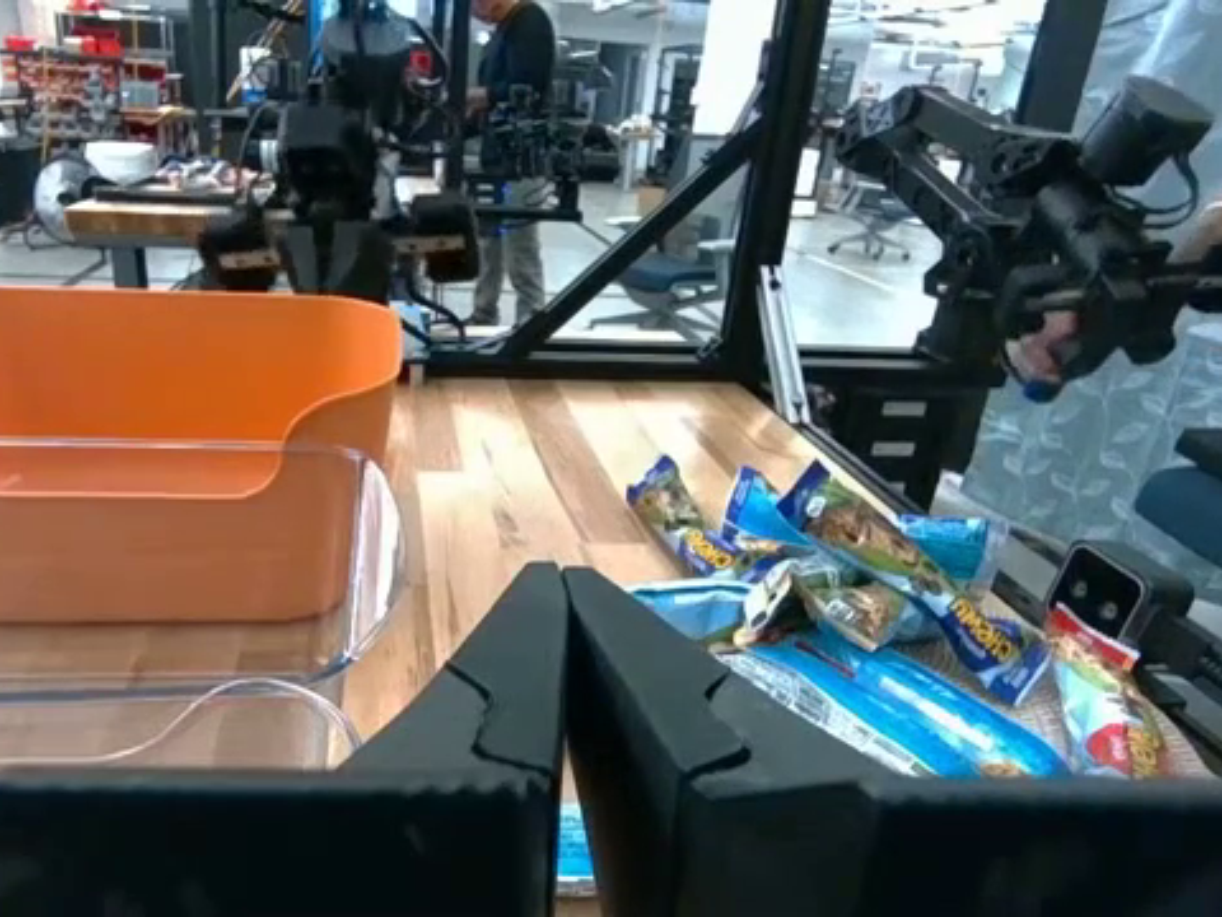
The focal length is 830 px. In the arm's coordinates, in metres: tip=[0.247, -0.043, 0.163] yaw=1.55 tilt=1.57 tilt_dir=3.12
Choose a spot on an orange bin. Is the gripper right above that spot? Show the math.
Orange bin: at (143, 531)
Going straight down, the gripper lands: below the picture
Offset right in the picture: about -0.158 m
Offset up in the picture: about 0.220 m
Picture right, in the arm's axes = (cos(yaw), sin(yaw)) = (cos(1.55), sin(1.55)) = (0.021, 1.000)
Picture up, in the arm's axes = (-sin(yaw), cos(yaw)) = (-1.000, 0.021)
Move = offset right * picture right + offset up * picture up = -0.158 * (0.021, 1.000) + 0.220 * (-1.000, 0.021) = (-0.223, -0.153) m
Target = tip + move = (0.247, -0.043) + (-0.223, -0.153) = (0.024, -0.196) m
Distance to move = sqrt((-0.223)^2 + (-0.153)^2) = 0.270 m
Lined up (within 0.02 m)? 0.270 >= 0.02, so no
